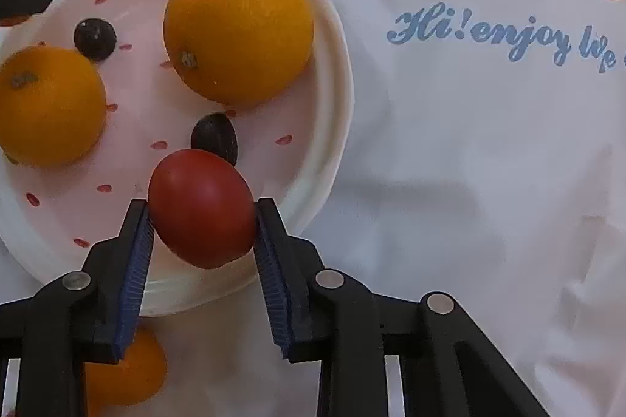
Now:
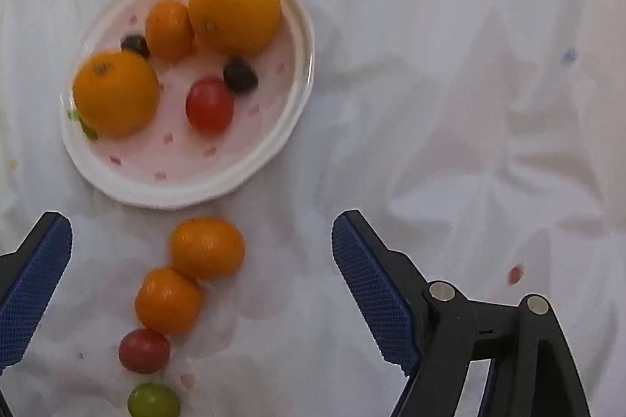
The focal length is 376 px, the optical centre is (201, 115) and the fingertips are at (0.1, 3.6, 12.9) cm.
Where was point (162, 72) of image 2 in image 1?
[116, 89]
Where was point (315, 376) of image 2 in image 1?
out of view
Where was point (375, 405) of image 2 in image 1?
out of view
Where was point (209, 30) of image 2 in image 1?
[186, 63]
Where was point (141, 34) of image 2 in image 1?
[106, 19]
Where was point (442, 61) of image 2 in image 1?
[524, 207]
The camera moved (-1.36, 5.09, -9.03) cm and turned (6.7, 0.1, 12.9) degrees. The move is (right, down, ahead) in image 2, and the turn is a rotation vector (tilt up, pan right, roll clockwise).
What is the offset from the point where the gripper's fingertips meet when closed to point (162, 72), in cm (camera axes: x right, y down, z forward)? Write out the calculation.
Same point in image 1: (116, 89)
Lens distortion: small
Without the rotation = (116, 89) rotated by (-6.7, -0.1, -12.9) degrees = (116, 152)
Parallax in y = 152 - 72 = 80 px
Pixels from centre = 152 - 115 = 37 px
Depth = (focal length * move down - pixels from centre * move ahead) / parallax = (376 * 5.09 - 37 * (-9.03)) / 80 = (1913.84 - (-334.11)) / 80 = 2247.95 / 80 = 28.1 cm
Right of the camera = (x - centre x) * depth / focal length = (162 - 201) * 28.1 / 376 = -2.9 cm
Down from the camera = (y - centre y) * depth / focal length = (72 - 115) * 28.1 / 376 = -3.2 cm
From the fingertips = (right, down, depth) - fingertips = (-2.9, -3.2, 28.1) - (0.1, 3.6, 12.9) = (-3.0, -6.8, 15.2) cm
Between the fingers? no
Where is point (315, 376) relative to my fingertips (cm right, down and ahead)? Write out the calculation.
Same point in image 1: out of view, so can't triangulate
Depth ~ 15.4 cm
Right of the camera ~ 5.9 cm
Down from the camera ~ 13.6 cm
From the fingertips = (right, down, depth) - fingertips = (5.9, 13.6, 15.4) - (0.1, 3.6, 12.9) = (5.8, 10.0, 2.5) cm
Between the fingers? no
